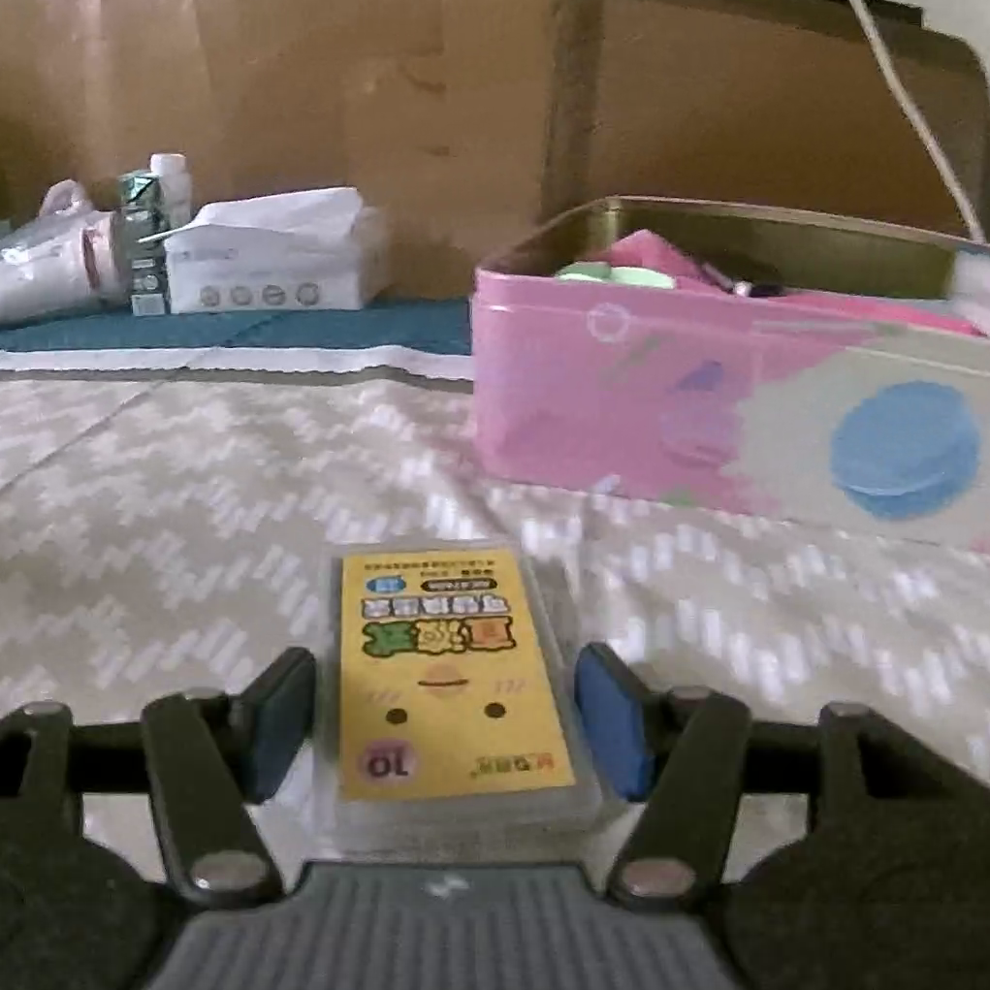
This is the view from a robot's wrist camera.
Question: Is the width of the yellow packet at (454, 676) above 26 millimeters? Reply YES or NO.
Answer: YES.

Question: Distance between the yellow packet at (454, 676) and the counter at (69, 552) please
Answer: 14.2 centimeters.

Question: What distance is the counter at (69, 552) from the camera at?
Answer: 20.3 centimeters.

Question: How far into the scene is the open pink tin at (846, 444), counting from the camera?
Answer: 18.3 centimeters.

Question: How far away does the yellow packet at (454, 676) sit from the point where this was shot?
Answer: 13.1 centimeters.

